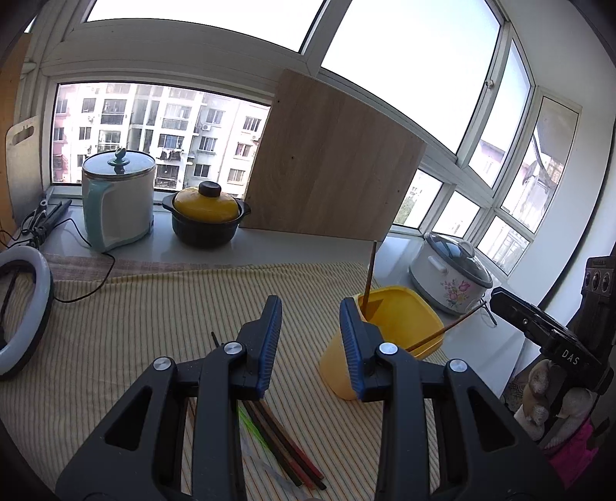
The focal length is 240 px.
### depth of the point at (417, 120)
By my estimate, the point at (417, 120) is 77.1 cm from the camera.

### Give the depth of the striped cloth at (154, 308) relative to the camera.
Seen from the camera, the striped cloth at (154, 308) lies at a depth of 29.8 cm.

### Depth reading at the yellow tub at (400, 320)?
Relative to the camera, the yellow tub at (400, 320) sits at a depth of 35.1 cm.

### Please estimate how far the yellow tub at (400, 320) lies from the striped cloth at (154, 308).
The segment joining the yellow tub at (400, 320) and the striped cloth at (154, 308) has a length of 38.9 cm.

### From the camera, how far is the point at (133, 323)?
The z-distance from the camera to the point at (133, 323) is 25.9 cm.

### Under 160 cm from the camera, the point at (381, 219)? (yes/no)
Yes.

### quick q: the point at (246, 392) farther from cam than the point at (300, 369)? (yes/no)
No.

